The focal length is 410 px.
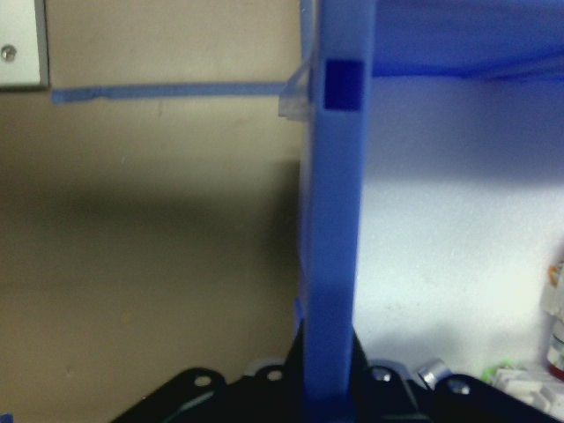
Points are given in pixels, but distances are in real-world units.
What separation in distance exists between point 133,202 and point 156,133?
53 millimetres

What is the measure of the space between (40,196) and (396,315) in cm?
27.8

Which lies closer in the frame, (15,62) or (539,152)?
(15,62)

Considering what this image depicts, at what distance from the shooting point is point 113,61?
28.9 centimetres

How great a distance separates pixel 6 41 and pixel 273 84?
7.31 inches

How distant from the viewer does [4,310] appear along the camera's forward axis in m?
0.295

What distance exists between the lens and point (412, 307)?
0.317m

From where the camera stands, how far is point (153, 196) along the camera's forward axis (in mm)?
298

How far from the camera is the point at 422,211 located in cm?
31.1

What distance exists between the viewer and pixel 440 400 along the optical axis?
100 millimetres

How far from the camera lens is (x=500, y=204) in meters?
0.316

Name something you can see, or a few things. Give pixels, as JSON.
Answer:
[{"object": "blue wall", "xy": [334, 248]}]

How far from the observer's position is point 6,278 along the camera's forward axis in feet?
0.963

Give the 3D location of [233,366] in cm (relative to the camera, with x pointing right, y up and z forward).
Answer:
(-4.0, -11.8, 31.2)

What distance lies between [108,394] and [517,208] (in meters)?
0.344

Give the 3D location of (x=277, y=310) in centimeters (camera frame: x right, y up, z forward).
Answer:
(-0.7, -7.6, 31.3)
